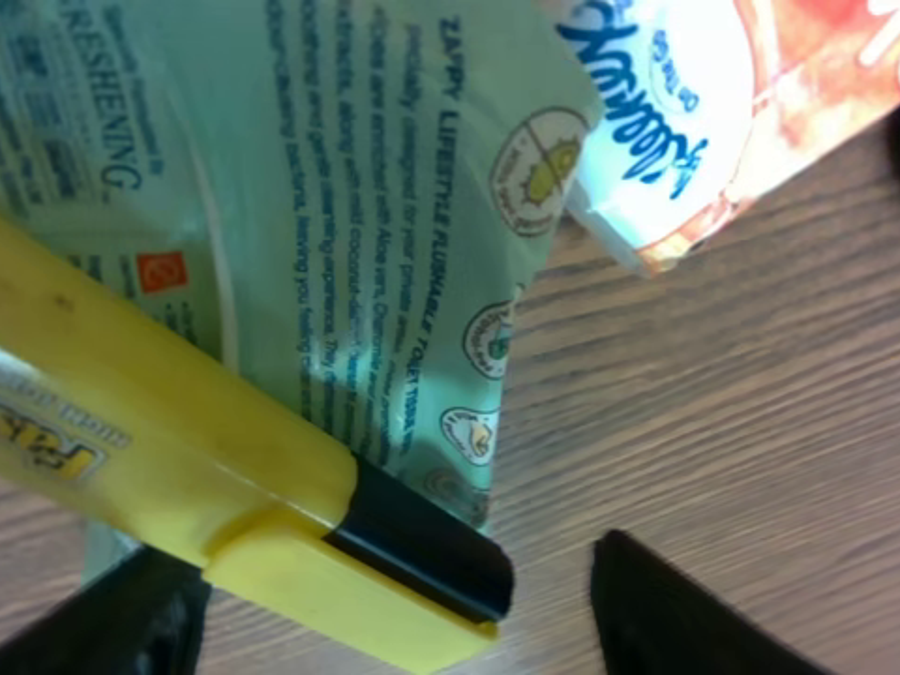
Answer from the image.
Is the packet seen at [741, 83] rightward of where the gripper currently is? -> yes
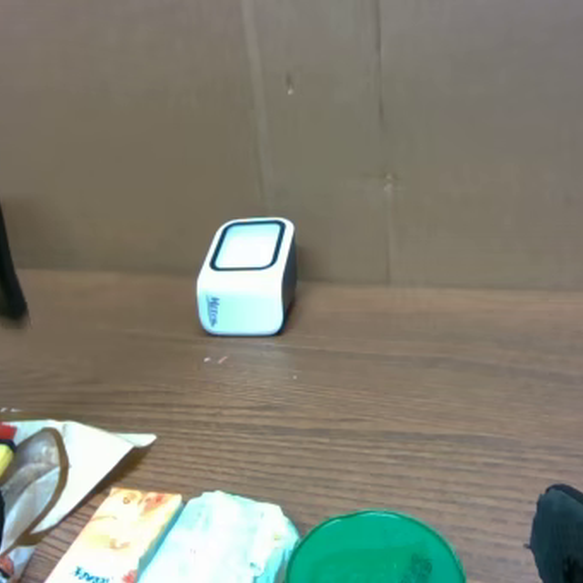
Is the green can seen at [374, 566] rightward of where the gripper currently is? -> yes
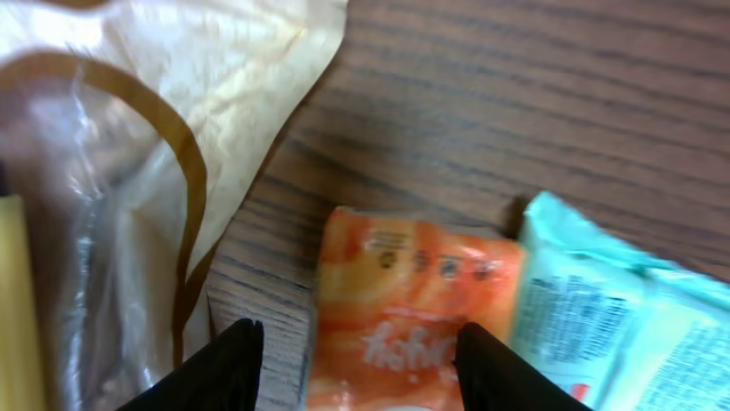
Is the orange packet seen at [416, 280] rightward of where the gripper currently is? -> yes
